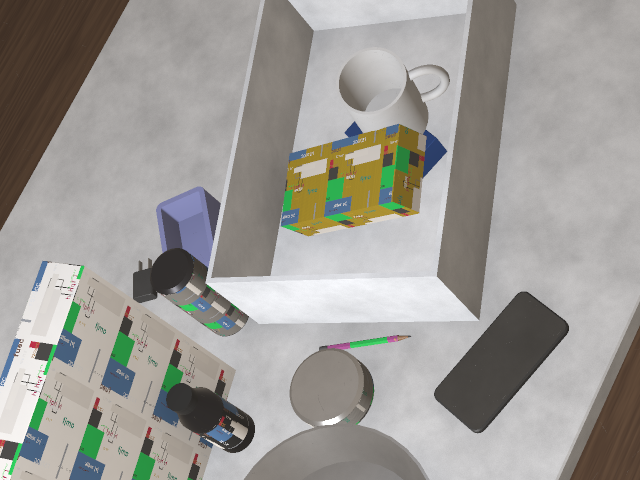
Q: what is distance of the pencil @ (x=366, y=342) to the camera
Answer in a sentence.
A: It's 1.54 metres away.
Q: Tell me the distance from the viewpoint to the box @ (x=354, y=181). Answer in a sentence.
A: That's 1.53 metres.
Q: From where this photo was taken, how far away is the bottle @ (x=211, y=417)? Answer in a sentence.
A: I'd estimate 1.49 metres.
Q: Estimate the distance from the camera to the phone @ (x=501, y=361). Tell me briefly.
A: Looks like 1.46 metres.
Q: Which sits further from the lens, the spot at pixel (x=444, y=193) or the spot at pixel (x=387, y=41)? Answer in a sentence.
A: It would be the spot at pixel (x=387, y=41).
